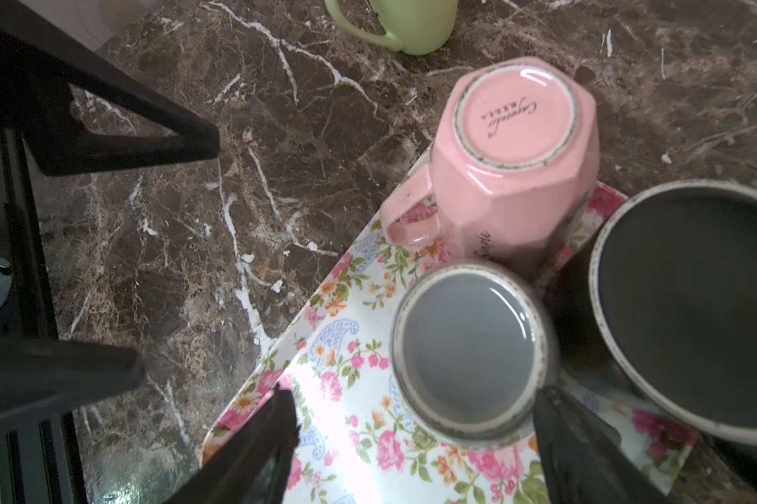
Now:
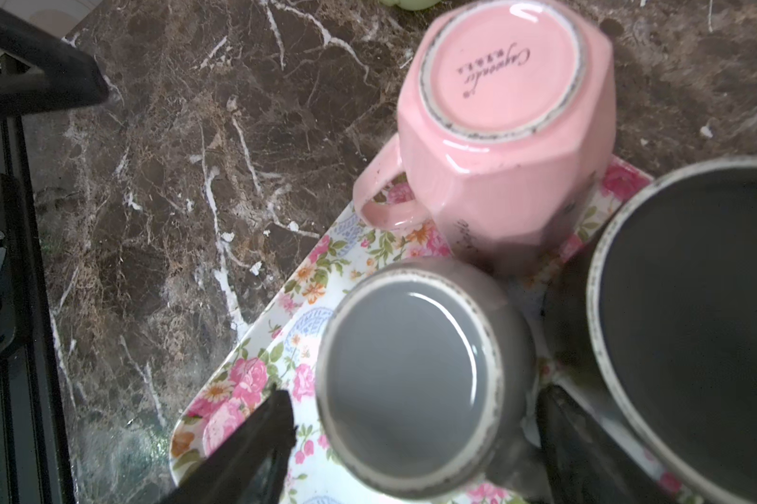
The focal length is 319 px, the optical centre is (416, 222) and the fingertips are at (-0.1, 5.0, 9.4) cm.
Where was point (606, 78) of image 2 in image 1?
[593, 124]
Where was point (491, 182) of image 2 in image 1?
[512, 201]
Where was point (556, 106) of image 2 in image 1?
[560, 144]
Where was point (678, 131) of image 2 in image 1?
[644, 158]
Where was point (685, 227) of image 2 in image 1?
[655, 231]
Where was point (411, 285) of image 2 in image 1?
[465, 276]
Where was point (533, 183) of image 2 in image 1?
[543, 202]
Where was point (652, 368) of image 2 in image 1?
[639, 334]
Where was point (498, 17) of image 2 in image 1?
[512, 78]
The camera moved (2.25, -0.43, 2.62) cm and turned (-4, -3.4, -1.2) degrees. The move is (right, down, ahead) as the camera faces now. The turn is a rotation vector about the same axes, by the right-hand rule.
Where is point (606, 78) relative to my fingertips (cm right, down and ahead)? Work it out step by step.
Same point in image 1: (593, 124)
Lens distortion: small
With the camera's turn undone = (593, 124) rotated by (4, 3.4, 1.2) degrees = (626, 99)
Shift in y = 99 - 78 = 21 px
Pixels from centre = 99 - 222 = -123 px
Depth = (focal length * move down - pixels from centre * move ahead) / shift = (319 * (-0.43) - (-123) * 2.62) / 21 = (-137.17 - (-322.26)) / 21 = 185.09 / 21 = 8.8 cm
Right of the camera ≈ 5.2 cm
Down from the camera ≈ -3.7 cm
Offset = (right, down, depth) - fingertips = (5.2, -3.7, 8.8) - (-0.1, 5.0, 9.4) = (5.3, -8.7, -0.6) cm
Between the fingers? no
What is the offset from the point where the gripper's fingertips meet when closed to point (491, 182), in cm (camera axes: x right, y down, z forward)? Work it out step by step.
Same point in image 1: (512, 201)
Lens distortion: small
With the camera's turn undone = (512, 201) rotated by (4, 3.4, 1.2) degrees = (534, 180)
Shift in x = 534 - 491 = 43 px
Pixels from centre = 534 - 416 = 118 px
Depth = (focal length * move right - pixels from centre * move ahead) / shift = (319 * 2.25 - 118 * 2.62) / 43 = (717.75 - 309.16) / 43 = 408.59 / 43 = 9.5 cm
Right of the camera = (x - centre x) * depth / focal length = (491 - 416) * 9.5 / 319 = 2.2 cm
Down from the camera = (y - centre y) * depth / focal length = (182 - 222) * 9.5 / 319 = -1.2 cm
Offset = (right, down, depth) - fingertips = (2.2, -1.2, 9.5) - (-0.1, 5.0, 9.4) = (2.3, -6.2, 0.1) cm
Between the fingers? no
